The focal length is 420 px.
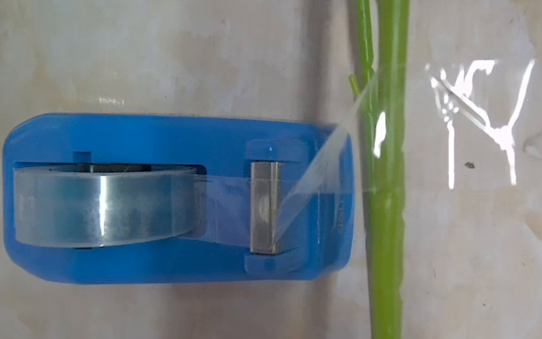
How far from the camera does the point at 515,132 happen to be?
12.5 cm

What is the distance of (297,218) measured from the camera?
129 mm

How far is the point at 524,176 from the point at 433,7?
6.4 cm

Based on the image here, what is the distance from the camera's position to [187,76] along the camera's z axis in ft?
0.647

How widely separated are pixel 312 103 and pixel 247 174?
0.131ft

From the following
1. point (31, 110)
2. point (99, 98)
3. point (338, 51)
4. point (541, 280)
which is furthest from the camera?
point (31, 110)

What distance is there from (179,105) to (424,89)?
108mm

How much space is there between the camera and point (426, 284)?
0.141 meters

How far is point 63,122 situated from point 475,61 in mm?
138

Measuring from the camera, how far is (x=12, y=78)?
25.5 cm

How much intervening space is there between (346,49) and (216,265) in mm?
86

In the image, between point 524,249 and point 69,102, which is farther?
point 69,102

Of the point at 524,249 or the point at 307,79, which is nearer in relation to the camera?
the point at 524,249

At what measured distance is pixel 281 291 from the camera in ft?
0.566

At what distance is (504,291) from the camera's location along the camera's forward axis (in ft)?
0.416

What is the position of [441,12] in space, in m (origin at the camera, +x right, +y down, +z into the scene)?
(0.060, -0.052, 0.139)

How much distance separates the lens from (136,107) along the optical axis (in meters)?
0.212

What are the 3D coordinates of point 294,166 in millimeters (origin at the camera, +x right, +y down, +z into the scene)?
(8, -1, 129)

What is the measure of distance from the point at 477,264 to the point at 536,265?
0.019 m

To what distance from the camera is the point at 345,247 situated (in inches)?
5.93

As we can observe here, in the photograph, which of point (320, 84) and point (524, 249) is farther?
point (320, 84)

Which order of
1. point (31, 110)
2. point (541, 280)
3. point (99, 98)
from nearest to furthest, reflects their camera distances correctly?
point (541, 280) < point (99, 98) < point (31, 110)

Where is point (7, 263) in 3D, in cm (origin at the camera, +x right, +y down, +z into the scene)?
(-12.9, 4.6, 25.8)
